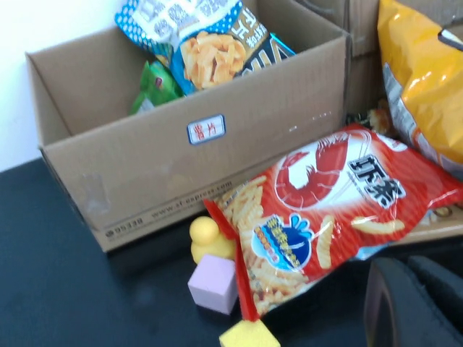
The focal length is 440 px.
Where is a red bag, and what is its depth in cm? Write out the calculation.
Pixel: (325, 217)
Opposite edges: (298, 149), (358, 259)
Size in the image = sqrt((358 - 298)^2 + (259 - 149)^2) = 125 px
Physical size ≈ 11.4 cm
Depth = focal length * physical size / size in the image = 440 * 11.4 / 125 = 40.1 cm
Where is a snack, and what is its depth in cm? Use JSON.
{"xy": [206, 43], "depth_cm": 49.6}
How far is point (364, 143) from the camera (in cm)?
41.0
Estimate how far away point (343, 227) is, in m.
0.362
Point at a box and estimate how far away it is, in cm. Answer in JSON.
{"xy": [145, 181], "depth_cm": 43.6}
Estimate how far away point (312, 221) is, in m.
0.370
